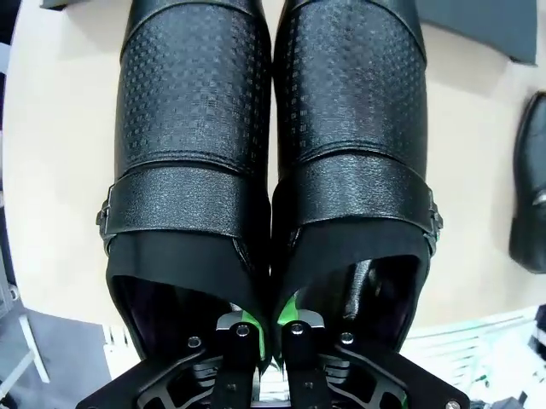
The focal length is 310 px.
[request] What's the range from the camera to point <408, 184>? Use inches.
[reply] 4.1 inches
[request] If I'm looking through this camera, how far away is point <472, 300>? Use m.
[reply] 0.395 meters
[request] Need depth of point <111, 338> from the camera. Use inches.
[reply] 19.5 inches
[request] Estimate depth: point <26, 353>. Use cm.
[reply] 138.2 centimeters
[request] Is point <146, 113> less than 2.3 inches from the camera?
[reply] no
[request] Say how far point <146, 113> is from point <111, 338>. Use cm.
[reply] 54.8 centimeters
